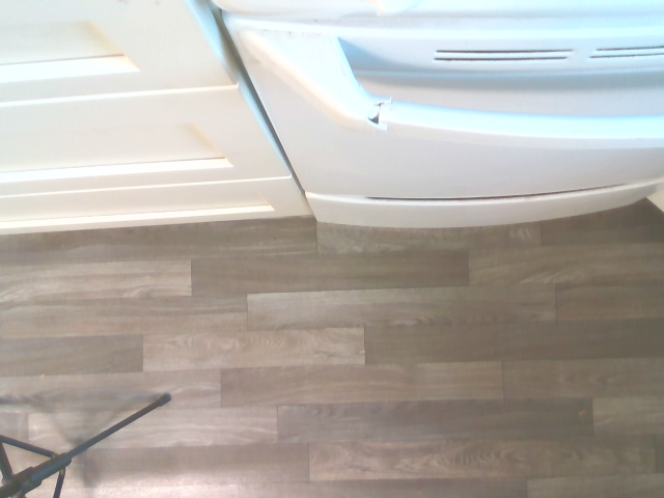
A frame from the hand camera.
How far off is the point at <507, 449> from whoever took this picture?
About 1.2 m.

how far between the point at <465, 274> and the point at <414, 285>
About 0.1 m.

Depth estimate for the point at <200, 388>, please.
About 1.2 m.

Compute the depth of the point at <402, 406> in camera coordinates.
About 1.2 m.

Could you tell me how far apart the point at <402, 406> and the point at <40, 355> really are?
About 0.7 m.

